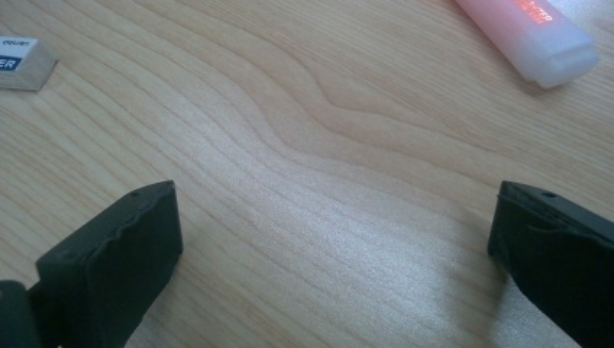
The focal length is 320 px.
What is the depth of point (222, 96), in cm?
12.3
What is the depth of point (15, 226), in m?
0.099
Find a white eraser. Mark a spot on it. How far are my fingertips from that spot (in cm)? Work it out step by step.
Where the fingertips would meet: at (331, 192), depth ~ 11.2 cm
White eraser: at (28, 60), depth ~ 11.8 cm
Forward = object depth - fingertip depth = 11.8 - 11.2 = 0.6 cm
Right of the fingertips ~ -11.4 cm
Down from the fingertips ~ -4.9 cm
Total distance = sqrt(forward**2 + right**2 + down**2) = sqrt(0.6**2 + (-11.4)**2 + (-4.9)**2) = 12.4 cm
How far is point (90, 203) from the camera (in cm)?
10.3
